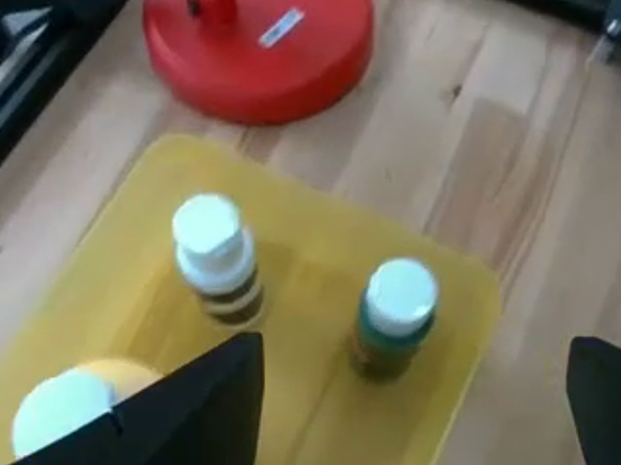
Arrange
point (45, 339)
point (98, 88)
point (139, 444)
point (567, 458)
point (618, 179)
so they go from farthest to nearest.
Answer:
point (98, 88), point (618, 179), point (45, 339), point (567, 458), point (139, 444)

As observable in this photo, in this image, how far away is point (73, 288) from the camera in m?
0.35

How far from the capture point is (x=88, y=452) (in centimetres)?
6.7

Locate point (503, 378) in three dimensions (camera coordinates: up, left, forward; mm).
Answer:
(-79, -104, 329)

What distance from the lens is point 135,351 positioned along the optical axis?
339 mm

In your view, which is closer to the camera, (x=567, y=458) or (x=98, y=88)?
(x=567, y=458)

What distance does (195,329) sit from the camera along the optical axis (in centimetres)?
34.4

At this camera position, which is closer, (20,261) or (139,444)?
(139,444)

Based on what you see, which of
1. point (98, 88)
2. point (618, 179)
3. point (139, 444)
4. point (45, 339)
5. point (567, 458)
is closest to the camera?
point (139, 444)

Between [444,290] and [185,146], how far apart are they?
0.16 m

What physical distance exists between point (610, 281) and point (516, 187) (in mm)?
78

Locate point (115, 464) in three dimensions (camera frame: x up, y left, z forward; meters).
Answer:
(-0.024, 0.020, 0.064)

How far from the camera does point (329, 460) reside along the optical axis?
0.31 metres

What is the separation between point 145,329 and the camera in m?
0.34

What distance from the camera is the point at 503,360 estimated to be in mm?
334

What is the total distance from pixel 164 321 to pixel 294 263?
0.08m

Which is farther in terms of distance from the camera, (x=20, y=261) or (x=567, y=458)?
(x=20, y=261)

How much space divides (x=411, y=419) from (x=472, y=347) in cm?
5.2

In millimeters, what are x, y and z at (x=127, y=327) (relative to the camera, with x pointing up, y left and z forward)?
(-52, 97, 345)

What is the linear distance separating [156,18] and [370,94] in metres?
0.14

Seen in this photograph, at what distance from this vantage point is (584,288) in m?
0.35

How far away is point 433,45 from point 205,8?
0.494 ft

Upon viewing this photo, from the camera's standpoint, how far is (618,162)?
38.6 cm
